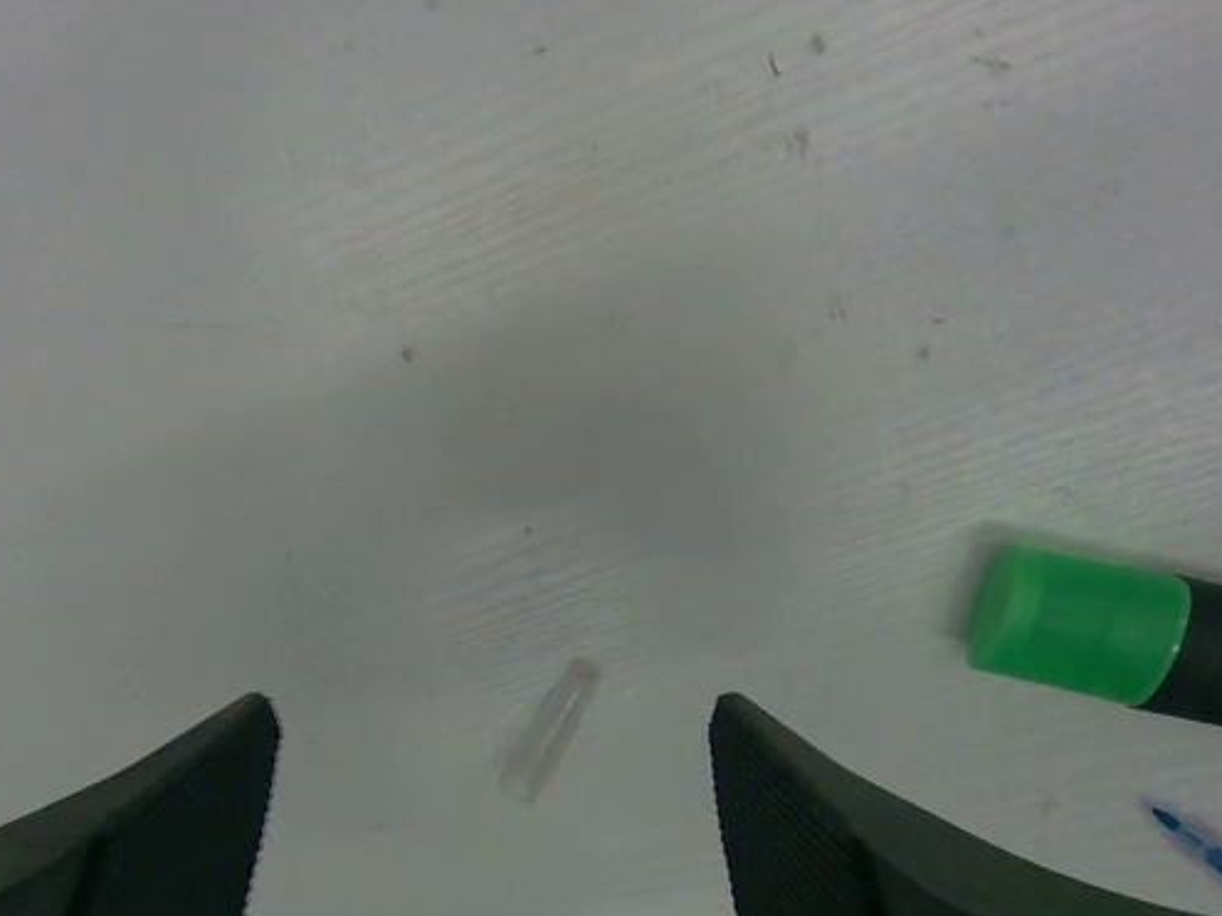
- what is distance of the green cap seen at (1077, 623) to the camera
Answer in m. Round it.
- The green cap seen at (1077, 623) sits about 0.18 m away.
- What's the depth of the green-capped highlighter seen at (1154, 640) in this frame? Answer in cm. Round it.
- 18 cm, roughly.
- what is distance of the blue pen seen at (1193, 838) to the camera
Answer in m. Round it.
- The blue pen seen at (1193, 838) sits about 0.20 m away.
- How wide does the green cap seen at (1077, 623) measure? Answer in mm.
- That'd be about 25 mm.
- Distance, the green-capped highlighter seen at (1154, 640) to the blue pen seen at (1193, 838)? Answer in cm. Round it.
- It's about 6 cm.
